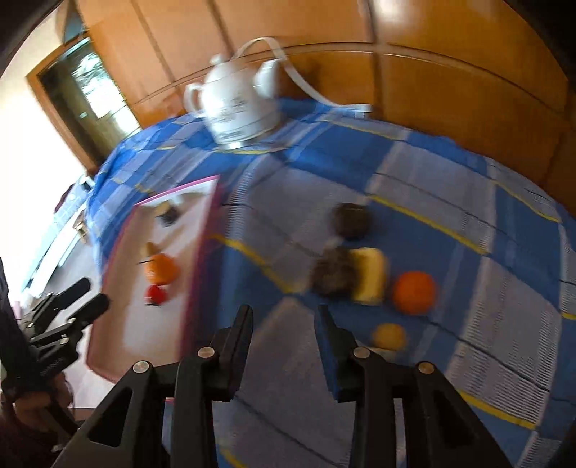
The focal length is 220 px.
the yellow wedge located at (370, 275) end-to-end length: 0.050 metres
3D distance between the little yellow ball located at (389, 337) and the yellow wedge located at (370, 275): 0.054 metres
